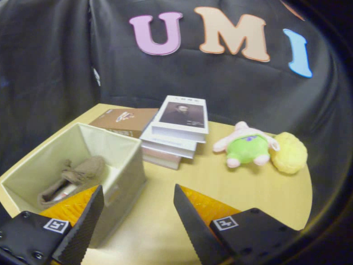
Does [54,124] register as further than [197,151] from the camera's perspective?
Yes

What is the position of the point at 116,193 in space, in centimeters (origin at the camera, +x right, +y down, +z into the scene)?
(-9.6, 12.2, 21.8)

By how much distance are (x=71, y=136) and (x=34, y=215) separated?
12.19 inches

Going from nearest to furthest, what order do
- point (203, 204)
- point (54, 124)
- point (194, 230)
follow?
point (194, 230)
point (203, 204)
point (54, 124)

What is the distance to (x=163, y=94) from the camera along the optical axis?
88.2 centimetres

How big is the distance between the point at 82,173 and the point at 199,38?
82.5cm

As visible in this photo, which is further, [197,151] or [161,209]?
[197,151]

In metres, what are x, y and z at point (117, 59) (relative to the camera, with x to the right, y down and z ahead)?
(-0.357, -0.557, 0.808)

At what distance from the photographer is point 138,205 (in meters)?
0.318

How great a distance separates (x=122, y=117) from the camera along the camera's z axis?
55.3 centimetres

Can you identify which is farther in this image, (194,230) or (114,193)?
(114,193)

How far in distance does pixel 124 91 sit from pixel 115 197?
0.897m

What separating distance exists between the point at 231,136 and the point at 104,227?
0.460m

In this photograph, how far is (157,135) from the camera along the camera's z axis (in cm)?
44.5

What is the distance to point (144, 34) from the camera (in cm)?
66.3

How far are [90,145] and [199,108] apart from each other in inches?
16.15

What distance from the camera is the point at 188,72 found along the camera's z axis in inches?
29.61

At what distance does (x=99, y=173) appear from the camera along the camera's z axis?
331 mm

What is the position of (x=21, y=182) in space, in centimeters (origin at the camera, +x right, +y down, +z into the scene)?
(-31.6, 13.0, 16.1)

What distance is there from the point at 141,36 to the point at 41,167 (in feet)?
2.907

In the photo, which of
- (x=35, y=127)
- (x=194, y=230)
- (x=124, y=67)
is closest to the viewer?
(x=194, y=230)

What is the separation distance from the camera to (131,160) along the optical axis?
24.0cm

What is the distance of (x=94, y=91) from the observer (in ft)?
2.921
